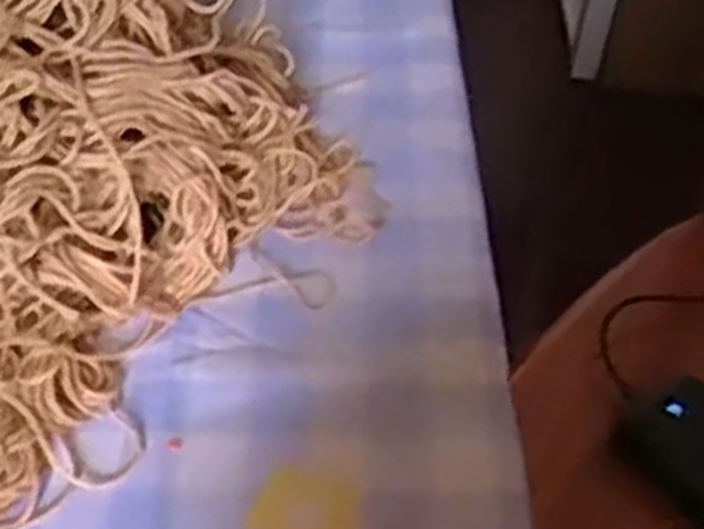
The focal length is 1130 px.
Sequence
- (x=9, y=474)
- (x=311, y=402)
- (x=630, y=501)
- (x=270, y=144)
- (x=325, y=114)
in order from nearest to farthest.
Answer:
(x=9, y=474), (x=311, y=402), (x=270, y=144), (x=325, y=114), (x=630, y=501)

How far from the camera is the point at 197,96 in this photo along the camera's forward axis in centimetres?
40.7

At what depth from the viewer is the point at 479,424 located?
1.243ft

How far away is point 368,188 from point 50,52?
13.8cm

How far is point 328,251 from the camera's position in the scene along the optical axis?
0.431m

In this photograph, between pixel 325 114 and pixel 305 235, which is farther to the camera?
pixel 325 114

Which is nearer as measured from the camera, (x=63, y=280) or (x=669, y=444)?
(x=63, y=280)

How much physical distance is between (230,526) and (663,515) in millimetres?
429

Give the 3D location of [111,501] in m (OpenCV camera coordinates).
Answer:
(-0.075, 0.074, 0.352)

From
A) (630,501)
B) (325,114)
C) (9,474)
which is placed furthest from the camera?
(630,501)

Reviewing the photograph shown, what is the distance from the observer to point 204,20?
17.48 inches

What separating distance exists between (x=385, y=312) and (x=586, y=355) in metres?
0.411

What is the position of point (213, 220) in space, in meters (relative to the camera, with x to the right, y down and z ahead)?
(-0.050, -0.016, 0.402)

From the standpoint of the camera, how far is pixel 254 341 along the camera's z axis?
401 millimetres

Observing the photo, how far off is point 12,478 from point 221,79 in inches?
6.23

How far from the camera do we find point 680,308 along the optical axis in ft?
2.714

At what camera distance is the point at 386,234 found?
0.438 meters

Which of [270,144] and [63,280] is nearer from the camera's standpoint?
[63,280]

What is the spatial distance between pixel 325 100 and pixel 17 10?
15.1 cm

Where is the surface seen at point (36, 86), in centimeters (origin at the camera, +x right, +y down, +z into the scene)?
(-10.6, -6.0, 37.5)

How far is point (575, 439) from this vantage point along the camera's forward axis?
29.86 inches

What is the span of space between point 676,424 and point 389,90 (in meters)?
0.328

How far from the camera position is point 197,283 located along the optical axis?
1.326 ft
